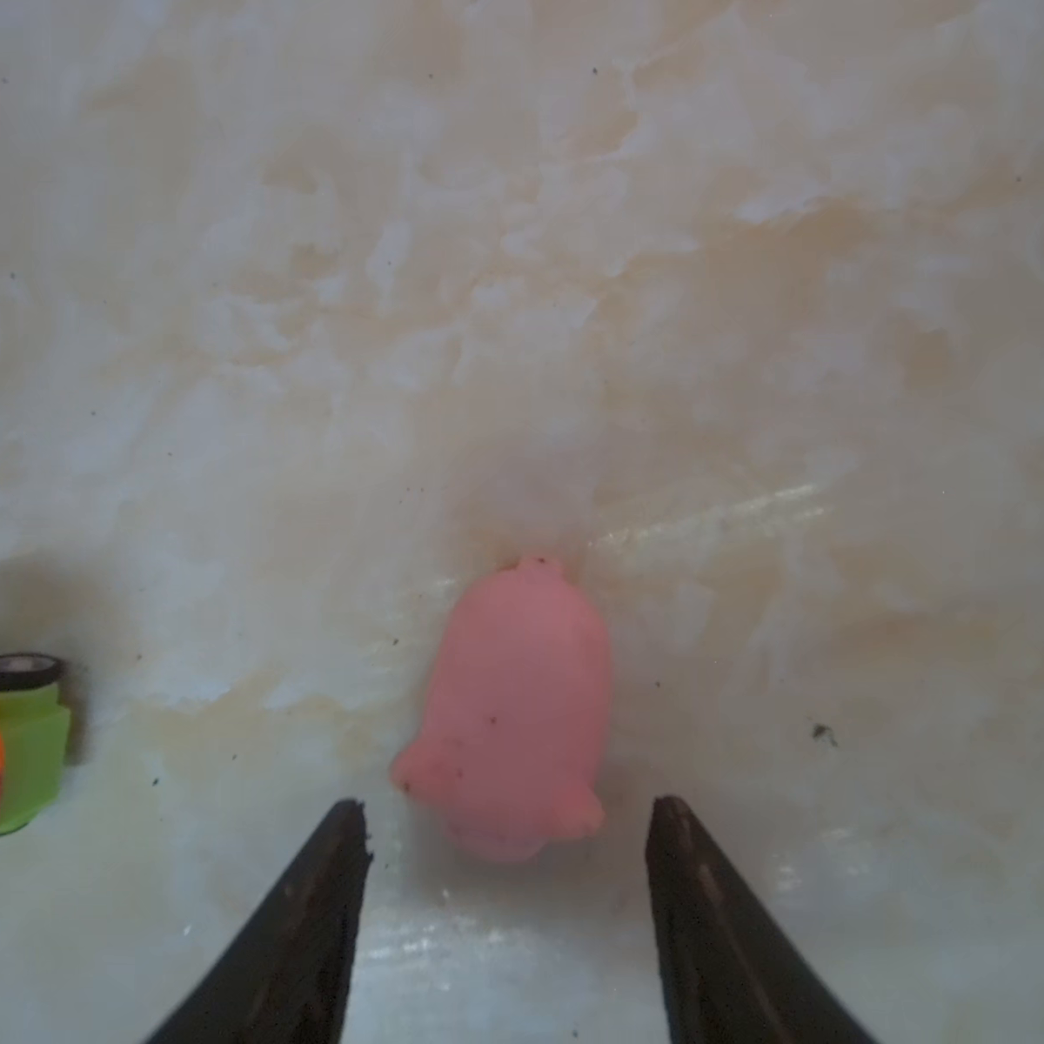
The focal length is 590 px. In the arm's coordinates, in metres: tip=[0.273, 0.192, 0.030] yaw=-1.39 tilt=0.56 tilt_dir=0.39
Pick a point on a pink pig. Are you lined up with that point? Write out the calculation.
Pink pig: at (499, 763)
Spot straight below the gripper: (497, 829)
Error right in the picture ≈ 0.001 m
Error up in the picture ≈ 0.011 m
Picture right, in the arm's axes = (cos(yaw), sin(yaw)) = (cos(-1.39), sin(-1.39)) = (0.180, -0.984)
Picture up, in the arm's axes = (-sin(yaw), cos(yaw)) = (0.984, 0.180)
Move = error right * picture right + error up * picture up = 0.001 * (0.180, -0.984) + 0.011 * (0.984, 0.180) = (0.011, 0.001) m
New position = tip + move = (0.273, 0.192) + (0.011, 0.001) = (0.284, 0.193) m
Length of the move = sqrt(0.011^2 + 0.001^2) = 0.011 m
Lined up (within 0.02 m)? 0.011 < 0.02, so yes
